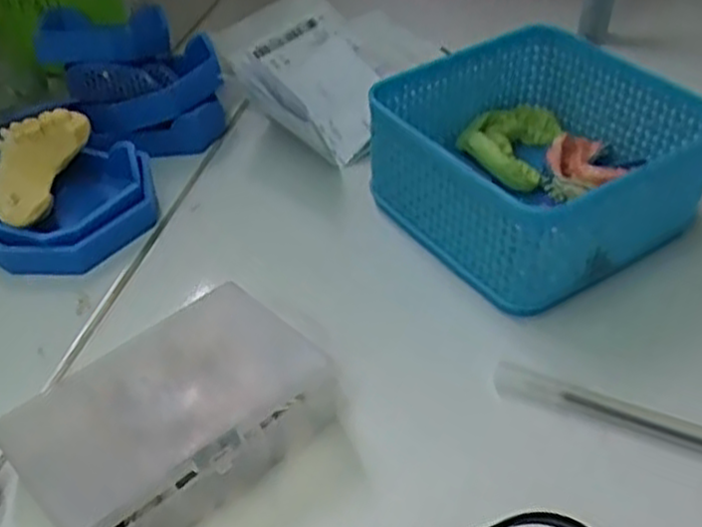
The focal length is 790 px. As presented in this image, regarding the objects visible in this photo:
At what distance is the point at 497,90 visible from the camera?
0.457 meters

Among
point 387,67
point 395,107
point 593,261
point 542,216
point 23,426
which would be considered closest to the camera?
point 23,426

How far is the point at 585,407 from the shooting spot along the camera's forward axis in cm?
32.4

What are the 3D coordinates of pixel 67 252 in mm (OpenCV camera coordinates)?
(-140, -5, 384)

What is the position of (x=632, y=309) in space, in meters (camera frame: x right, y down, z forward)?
(0.142, 0.024, 0.402)

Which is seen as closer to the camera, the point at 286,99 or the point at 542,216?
the point at 542,216

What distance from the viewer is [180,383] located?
11.85 inches

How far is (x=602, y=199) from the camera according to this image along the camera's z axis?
33.3 centimetres

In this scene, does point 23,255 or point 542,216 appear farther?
point 23,255

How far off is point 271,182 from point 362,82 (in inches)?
3.19

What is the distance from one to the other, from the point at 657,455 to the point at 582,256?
0.093m

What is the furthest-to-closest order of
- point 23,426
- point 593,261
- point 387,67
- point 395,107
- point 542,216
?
point 387,67 > point 395,107 > point 593,261 > point 542,216 > point 23,426

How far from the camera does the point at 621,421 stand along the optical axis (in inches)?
12.62

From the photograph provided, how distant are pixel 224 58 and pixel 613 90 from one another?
0.237 meters

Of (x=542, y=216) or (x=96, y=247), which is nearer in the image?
(x=542, y=216)

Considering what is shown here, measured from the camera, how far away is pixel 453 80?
0.431 m

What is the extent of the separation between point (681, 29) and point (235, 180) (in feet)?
1.256

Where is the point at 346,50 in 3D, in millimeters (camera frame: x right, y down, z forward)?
(-3, -131, 492)

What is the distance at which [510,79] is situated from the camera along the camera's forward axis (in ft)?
1.507

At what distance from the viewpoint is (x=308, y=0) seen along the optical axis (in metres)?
0.529

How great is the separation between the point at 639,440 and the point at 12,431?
9.69 inches

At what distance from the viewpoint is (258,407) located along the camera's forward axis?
29.9cm
